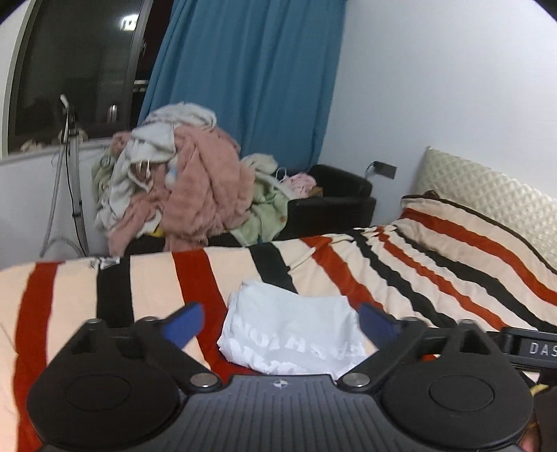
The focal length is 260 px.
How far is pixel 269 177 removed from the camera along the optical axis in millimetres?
1440

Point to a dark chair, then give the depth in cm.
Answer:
(334, 205), 139.9 cm

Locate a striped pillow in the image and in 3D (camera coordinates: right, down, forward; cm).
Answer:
(470, 226), at (86.0, -7.6, 94.9)

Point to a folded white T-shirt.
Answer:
(292,334)

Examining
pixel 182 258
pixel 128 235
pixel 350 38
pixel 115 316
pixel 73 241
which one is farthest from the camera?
pixel 350 38

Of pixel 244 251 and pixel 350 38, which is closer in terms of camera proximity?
pixel 244 251

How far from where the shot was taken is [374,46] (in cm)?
138.9

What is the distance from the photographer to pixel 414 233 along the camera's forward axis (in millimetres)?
1084

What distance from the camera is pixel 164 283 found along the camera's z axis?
56.3 centimetres

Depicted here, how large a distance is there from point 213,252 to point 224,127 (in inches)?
46.47

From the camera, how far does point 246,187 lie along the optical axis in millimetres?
1288

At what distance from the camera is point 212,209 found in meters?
1.164

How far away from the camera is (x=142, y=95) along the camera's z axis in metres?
1.307

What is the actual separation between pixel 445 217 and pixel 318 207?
655 mm

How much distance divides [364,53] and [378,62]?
17.1cm

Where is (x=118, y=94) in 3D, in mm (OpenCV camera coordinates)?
(-1037, -952, 1213)

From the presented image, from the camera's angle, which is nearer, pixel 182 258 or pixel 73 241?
pixel 182 258

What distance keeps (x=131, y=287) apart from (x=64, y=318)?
182mm

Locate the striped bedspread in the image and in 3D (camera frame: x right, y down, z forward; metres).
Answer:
[400, 278], at (0.395, 0.117, 0.788)

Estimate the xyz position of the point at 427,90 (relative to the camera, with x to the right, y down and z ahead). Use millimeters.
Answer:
(881, -917, 1177)

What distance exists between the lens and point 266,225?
4.397 feet
